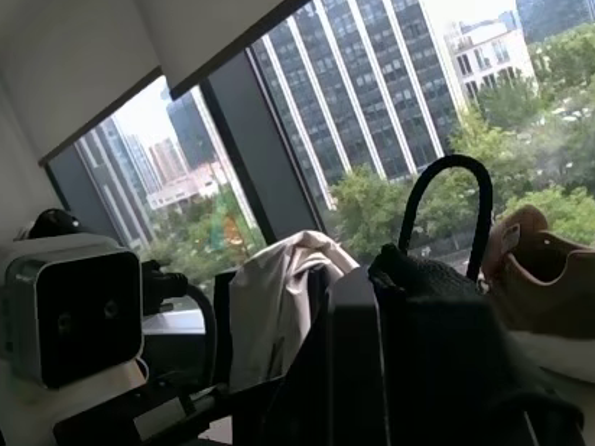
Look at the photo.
<question>Which one is more distant from the lens: the surface at x=272, y=88 or the surface at x=133, y=296?
A: the surface at x=272, y=88 B: the surface at x=133, y=296</question>
<answer>A</answer>
<question>In this picture, how far from the camera is the surface at x=35, y=309?
A: 0.085 m B: 0.020 m C: 0.174 m D: 0.042 m</question>
<answer>C</answer>
<question>Find the distance between the surface at x=301, y=171 and the camera.
A: 1.334 m B: 2.650 m</question>
<answer>A</answer>
